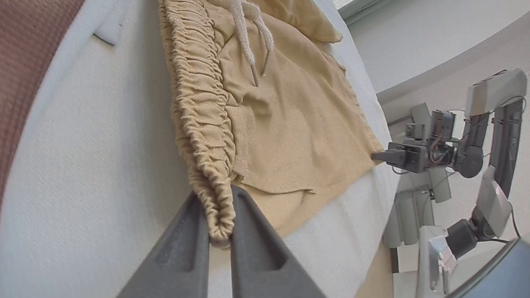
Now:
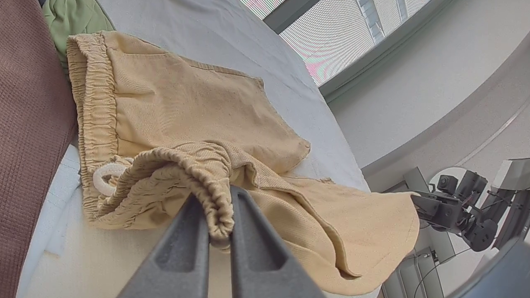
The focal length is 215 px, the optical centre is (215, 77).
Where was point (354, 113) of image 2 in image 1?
[367, 41]
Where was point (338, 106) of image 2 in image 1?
[353, 31]
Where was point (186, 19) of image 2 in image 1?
out of view
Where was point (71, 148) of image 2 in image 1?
out of view
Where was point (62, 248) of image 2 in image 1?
[119, 38]
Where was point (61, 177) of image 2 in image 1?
out of view
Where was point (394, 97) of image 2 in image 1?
[407, 30]
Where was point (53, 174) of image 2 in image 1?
out of view
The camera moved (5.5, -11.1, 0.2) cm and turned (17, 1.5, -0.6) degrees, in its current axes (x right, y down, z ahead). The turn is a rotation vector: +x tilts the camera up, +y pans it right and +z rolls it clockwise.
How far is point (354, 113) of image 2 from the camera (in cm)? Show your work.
Same point in image 1: (367, 41)
Lens distortion: too large to triangulate
Estimated depth ≈ 182.0 cm
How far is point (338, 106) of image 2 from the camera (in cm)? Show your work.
Same point in image 1: (353, 31)
Lens distortion: too large to triangulate
Estimated depth ≈ 194.1 cm
